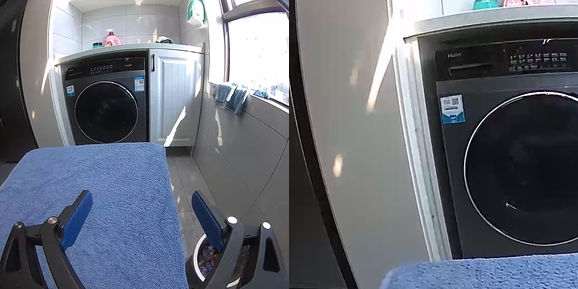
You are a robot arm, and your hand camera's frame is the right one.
> Where along the depth axis is pixel x=408, y=209, counting from the camera?
1.022 m
> Which would the camera see as farther away: the white counter at x=576, y=13 or pixel x=407, y=31?
pixel x=407, y=31
> Checking: how far is the dark washing machine at x=544, y=150 from my camera right now?
0.933 m
> Is pixel x=420, y=104 set back farther from the camera than pixel x=297, y=261?
no
> Next, the distance between the dark washing machine at x=544, y=150 and pixel x=407, y=31.
0.554 m
> Estimate depth: pixel x=390, y=102.
0.958 m
> Please tell me the depth of pixel x=389, y=258 as seen from the camera.
1.087 m
> Depth estimate for pixel x=574, y=202, please.
0.939 m
